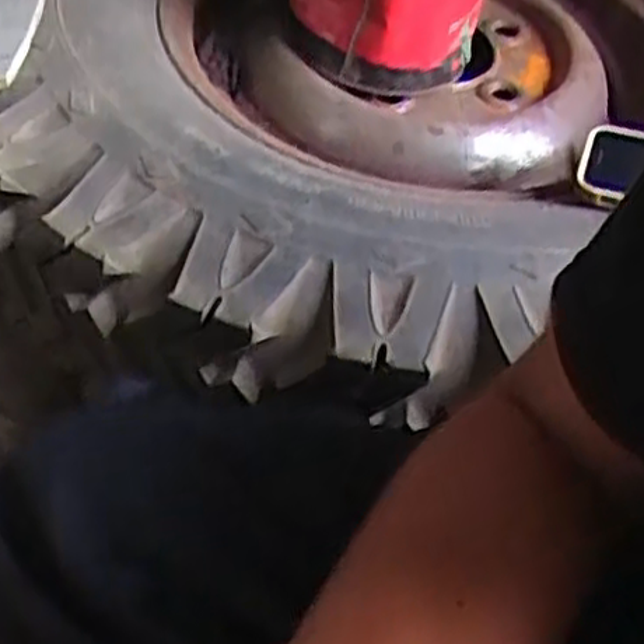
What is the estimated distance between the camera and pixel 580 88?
0.764 meters

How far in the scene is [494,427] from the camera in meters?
0.386

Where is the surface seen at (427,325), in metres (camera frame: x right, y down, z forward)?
(0.060, 0.002, 0.551)

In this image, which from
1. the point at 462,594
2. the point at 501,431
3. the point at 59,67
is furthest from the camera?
the point at 59,67

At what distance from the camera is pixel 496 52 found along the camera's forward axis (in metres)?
0.814

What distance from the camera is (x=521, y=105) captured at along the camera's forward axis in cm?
75.1

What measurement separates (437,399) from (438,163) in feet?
0.732

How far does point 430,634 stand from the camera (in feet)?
0.957

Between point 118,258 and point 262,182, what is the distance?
10.0 centimetres

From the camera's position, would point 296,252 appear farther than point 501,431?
Yes

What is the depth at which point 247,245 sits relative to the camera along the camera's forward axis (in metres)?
0.573

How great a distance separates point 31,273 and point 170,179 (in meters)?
0.108

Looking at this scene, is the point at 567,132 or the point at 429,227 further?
the point at 567,132

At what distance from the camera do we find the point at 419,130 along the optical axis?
718 millimetres

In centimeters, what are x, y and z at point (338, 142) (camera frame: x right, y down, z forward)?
(1.2, -13.2, 70.8)

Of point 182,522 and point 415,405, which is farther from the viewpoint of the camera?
point 415,405

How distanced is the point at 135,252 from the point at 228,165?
0.086 metres

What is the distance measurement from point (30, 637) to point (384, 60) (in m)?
0.486

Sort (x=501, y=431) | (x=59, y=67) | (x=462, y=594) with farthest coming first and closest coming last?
(x=59, y=67) > (x=501, y=431) > (x=462, y=594)

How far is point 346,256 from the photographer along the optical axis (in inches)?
22.13

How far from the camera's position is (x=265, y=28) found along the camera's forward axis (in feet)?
2.555

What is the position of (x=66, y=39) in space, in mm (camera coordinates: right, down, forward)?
(-175, -193, 661)

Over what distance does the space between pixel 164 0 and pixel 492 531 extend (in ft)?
1.877
